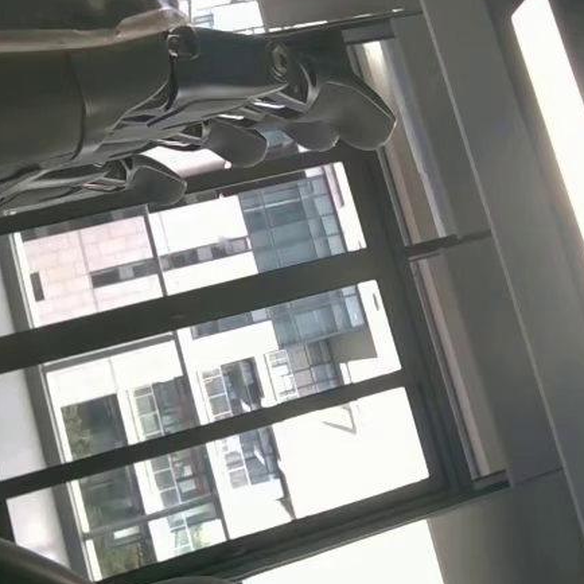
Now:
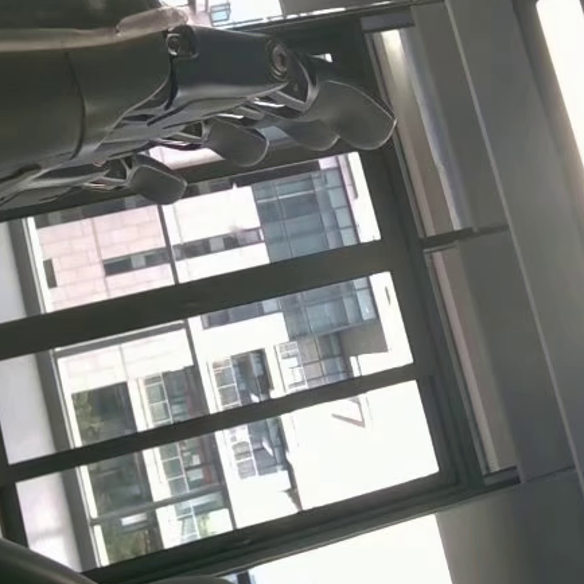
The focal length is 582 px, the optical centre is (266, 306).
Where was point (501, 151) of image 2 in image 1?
[482, 158]
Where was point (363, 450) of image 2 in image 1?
[355, 456]
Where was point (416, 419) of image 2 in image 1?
[406, 425]
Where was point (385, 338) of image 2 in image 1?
[374, 344]
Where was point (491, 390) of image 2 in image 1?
[479, 394]
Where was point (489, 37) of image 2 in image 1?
[467, 47]
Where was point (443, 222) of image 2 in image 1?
[428, 230]
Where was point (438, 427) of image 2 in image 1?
[427, 433]
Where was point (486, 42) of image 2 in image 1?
[465, 52]
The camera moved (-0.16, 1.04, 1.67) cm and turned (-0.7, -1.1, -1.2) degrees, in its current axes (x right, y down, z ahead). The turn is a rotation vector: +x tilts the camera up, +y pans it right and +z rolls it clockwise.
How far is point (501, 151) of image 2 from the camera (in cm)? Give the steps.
In image 1: (482, 158)
Lens distortion: small
With the camera's turn undone = (482, 158) rotated by (0.7, 1.1, 1.2) degrees = (499, 154)
Disparity in y = 154 - 151 = 3 px, too small to triangulate
Depth: about 260.2 cm
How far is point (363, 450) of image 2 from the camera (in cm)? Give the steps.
In image 1: (355, 456)
Lens distortion: small
With the camera's turn undone = (355, 456) rotated by (0.7, 1.1, 1.2) degrees = (363, 451)
Disparity in y = 451 - 450 = 1 px, too small to triangulate
Depth: about 267.6 cm
